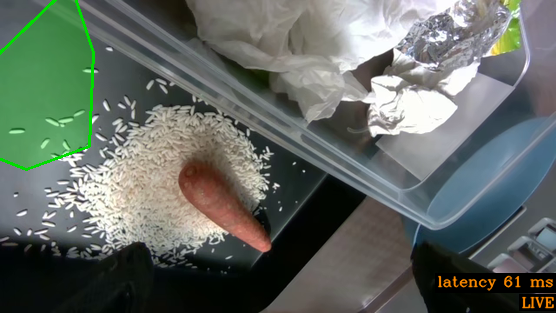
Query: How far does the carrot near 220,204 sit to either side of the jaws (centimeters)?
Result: Left 3.9 centimeters.
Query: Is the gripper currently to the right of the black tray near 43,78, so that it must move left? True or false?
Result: True.
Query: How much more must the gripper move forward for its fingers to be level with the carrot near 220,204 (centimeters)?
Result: 8.6 centimeters.
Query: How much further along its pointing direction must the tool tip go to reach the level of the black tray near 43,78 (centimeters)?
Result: 7.4 centimeters.
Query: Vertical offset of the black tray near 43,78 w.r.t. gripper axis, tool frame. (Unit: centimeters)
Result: Up 4.5 centimeters.
